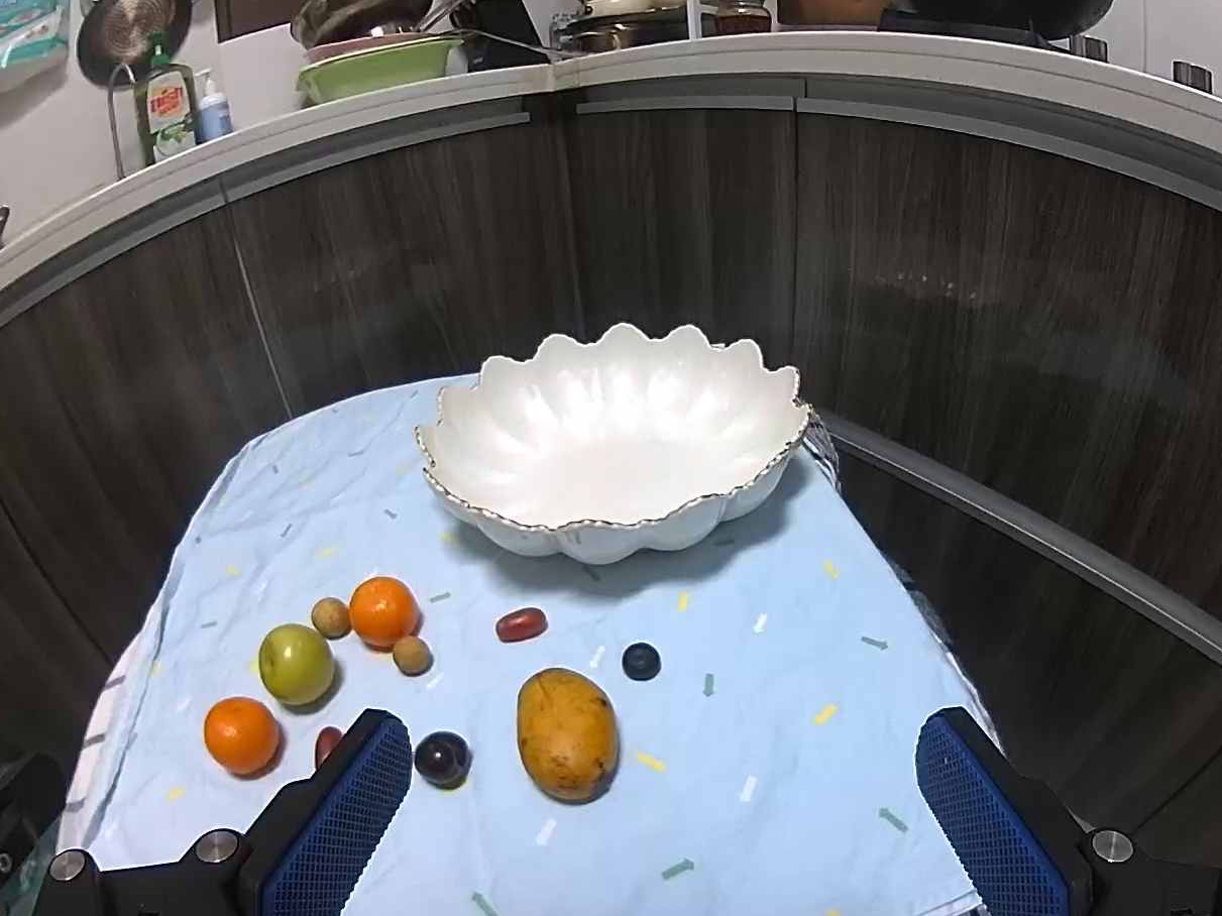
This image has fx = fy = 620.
If the green apple at pixel (296, 665) were pushed to the right in the image, would it end up nearer the photo's centre?

yes

As a diptych made by cutting this image in two, which panel shows the green apple at pixel (296, 665), left or right?

left

